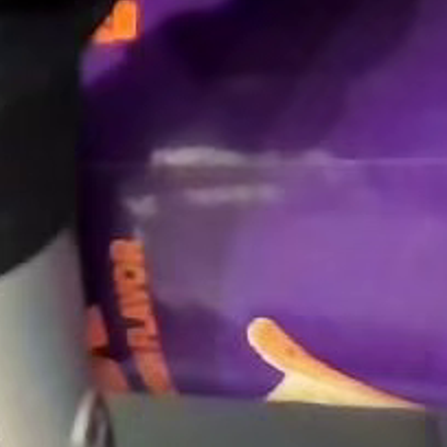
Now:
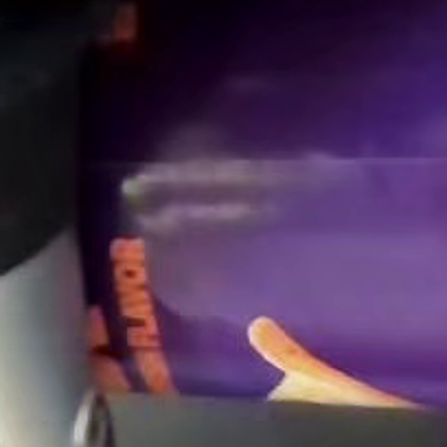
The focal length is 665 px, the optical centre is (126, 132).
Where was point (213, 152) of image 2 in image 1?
moved
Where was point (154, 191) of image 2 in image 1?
moved
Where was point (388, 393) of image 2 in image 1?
on the gripper
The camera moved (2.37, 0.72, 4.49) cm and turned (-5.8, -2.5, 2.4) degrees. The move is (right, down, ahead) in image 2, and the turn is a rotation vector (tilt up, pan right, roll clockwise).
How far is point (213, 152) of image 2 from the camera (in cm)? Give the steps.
Match in image 1: it moved, so can't triangulate
Estimated depth ≈ 7.2 cm
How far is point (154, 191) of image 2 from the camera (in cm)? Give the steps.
Match in image 1: it moved, so can't triangulate
Estimated depth ≈ 7.4 cm
